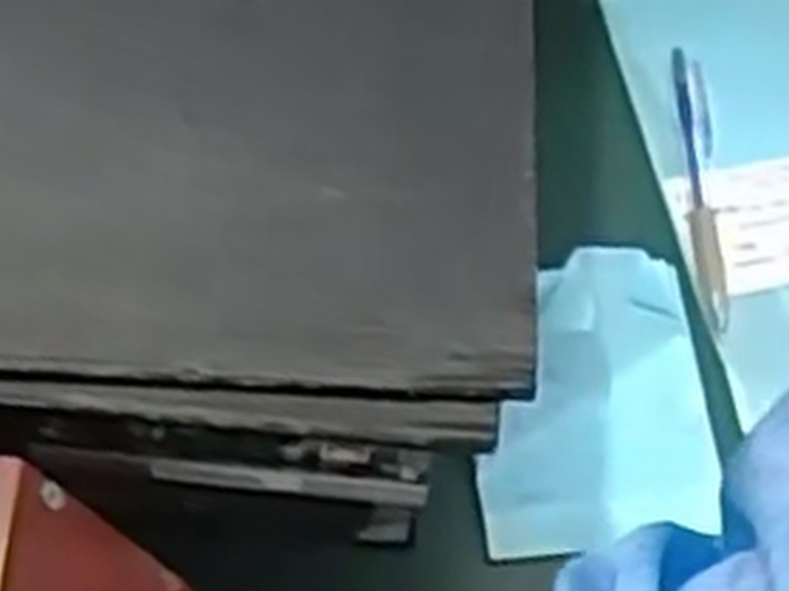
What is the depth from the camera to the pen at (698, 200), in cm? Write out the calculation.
Edges: (682, 47), (718, 340)
Actual size parallel to the image plane ≈ 12.2 cm
Apparent size = √((718 − 682)² + (340 − 47)²) = 295 px
Focal length ≈ 1610 px
Depth = focal length × actual size / apparent size = 1610 × 12.2 / 295 = 66.6 cm
